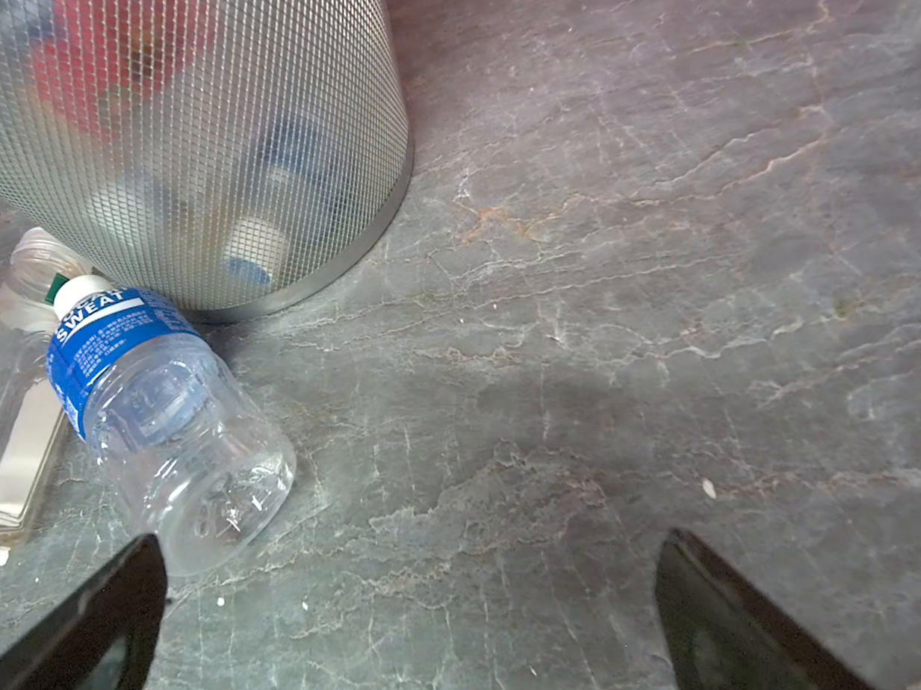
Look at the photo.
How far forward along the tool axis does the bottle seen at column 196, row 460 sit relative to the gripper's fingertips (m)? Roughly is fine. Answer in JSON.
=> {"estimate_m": 0.08}
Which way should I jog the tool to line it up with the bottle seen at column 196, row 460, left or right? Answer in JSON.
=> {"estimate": "left"}
